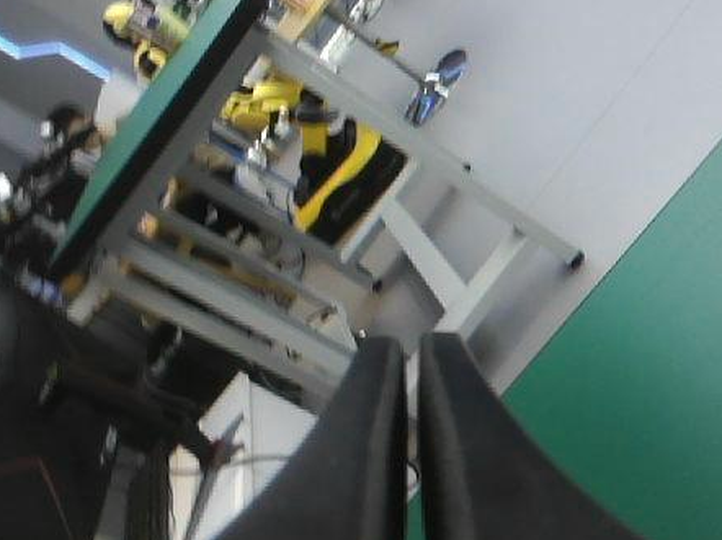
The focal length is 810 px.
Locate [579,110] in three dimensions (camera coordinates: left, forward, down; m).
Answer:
(-0.747, 2.699, -0.547)

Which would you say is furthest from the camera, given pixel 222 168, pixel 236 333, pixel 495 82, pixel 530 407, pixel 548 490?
pixel 222 168

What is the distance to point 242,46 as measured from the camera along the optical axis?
185.3 cm

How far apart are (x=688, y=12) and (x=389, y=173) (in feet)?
5.589

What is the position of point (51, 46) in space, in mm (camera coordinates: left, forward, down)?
(2589, 6790, -1883)

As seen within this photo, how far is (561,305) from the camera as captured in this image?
2.225 metres

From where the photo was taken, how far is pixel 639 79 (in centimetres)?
247.4

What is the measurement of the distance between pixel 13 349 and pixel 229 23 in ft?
2.808

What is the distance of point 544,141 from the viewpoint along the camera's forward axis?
109.54 inches

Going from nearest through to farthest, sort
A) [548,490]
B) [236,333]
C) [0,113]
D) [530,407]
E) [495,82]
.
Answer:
1. [548,490]
2. [530,407]
3. [236,333]
4. [495,82]
5. [0,113]

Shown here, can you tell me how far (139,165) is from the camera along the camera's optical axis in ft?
6.267

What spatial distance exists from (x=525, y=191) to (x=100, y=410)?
1.528 meters

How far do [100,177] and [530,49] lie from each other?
1927 millimetres

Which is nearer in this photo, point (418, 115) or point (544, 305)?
point (544, 305)

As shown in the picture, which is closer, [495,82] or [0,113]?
[495,82]

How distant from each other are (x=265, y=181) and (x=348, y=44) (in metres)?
1.780

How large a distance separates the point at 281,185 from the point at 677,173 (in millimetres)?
3055

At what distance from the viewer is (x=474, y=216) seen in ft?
9.589

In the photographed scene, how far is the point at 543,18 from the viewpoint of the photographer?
11.123ft

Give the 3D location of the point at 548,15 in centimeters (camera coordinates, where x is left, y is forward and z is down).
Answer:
(-80.5, 336.1, -109.7)

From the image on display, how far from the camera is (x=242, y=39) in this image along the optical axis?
6.033 feet

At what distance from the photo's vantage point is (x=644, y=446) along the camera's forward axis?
0.552 metres

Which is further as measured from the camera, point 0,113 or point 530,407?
point 0,113
